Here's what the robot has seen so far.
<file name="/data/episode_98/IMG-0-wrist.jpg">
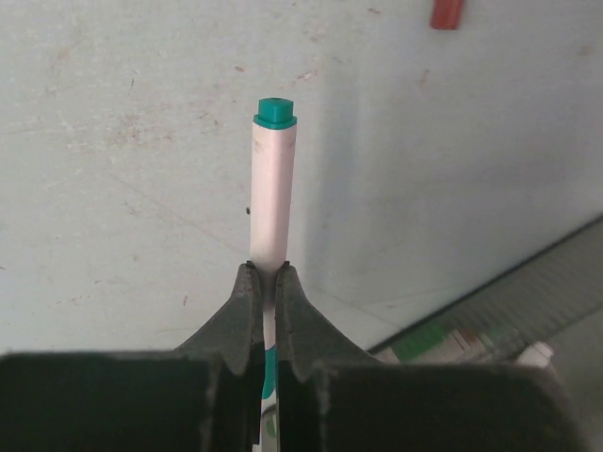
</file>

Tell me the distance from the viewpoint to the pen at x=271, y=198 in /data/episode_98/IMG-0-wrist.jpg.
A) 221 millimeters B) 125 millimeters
B
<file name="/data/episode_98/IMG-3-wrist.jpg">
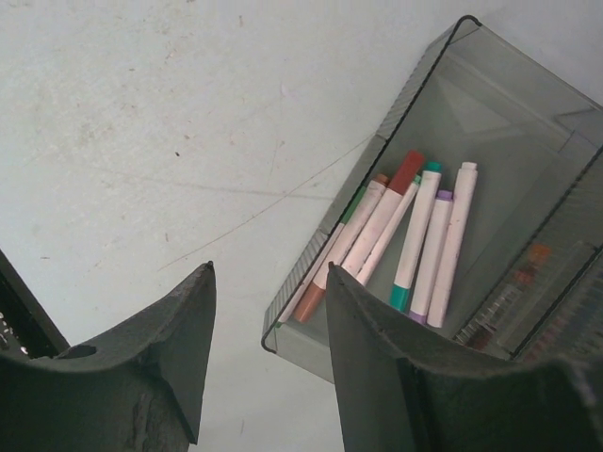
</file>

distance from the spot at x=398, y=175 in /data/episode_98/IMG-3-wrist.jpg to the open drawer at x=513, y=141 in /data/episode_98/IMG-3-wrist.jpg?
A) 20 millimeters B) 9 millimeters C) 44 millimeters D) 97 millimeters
D
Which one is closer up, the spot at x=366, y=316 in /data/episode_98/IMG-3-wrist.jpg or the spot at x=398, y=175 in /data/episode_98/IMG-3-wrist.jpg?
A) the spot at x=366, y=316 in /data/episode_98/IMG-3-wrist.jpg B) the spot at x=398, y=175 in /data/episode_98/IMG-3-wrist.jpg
A
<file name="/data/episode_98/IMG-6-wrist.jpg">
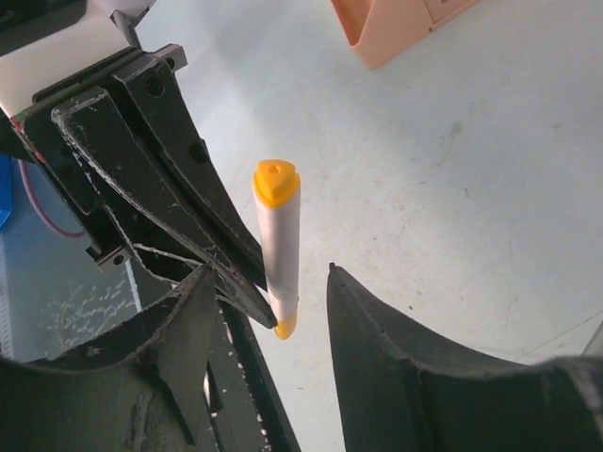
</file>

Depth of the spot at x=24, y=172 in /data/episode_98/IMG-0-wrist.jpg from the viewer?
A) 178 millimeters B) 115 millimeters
A
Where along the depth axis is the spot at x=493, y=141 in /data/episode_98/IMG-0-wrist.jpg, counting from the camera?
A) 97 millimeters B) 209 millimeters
B
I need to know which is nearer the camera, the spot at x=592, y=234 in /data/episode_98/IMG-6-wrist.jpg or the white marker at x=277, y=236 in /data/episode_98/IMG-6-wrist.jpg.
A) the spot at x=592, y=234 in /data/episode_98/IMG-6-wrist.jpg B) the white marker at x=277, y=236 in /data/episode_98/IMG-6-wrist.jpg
B
